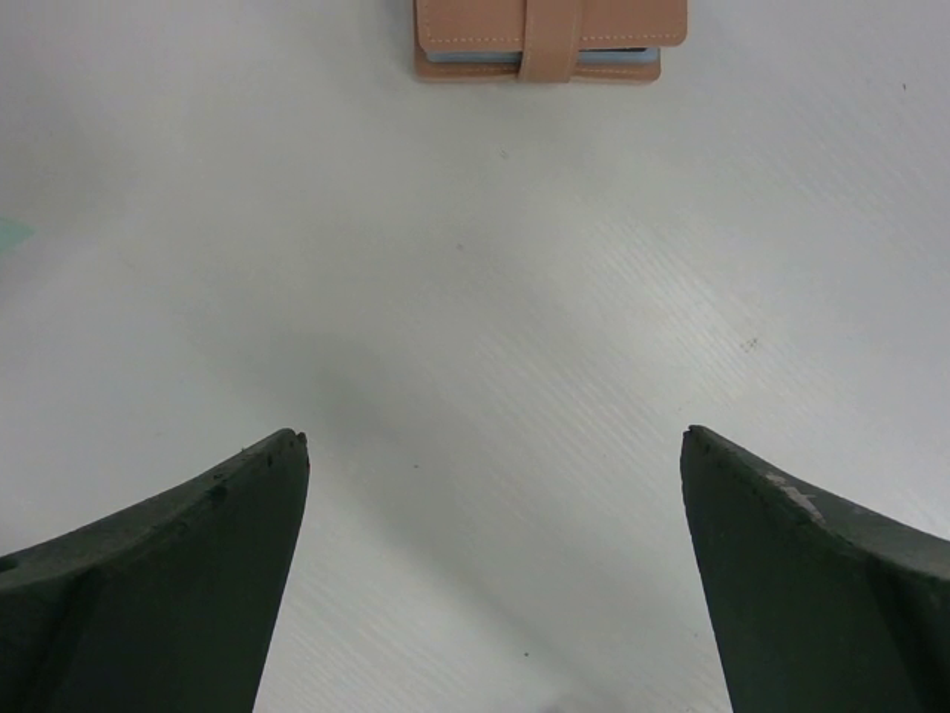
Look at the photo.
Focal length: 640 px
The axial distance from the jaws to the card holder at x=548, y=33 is 17.3 cm.
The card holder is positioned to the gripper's right.
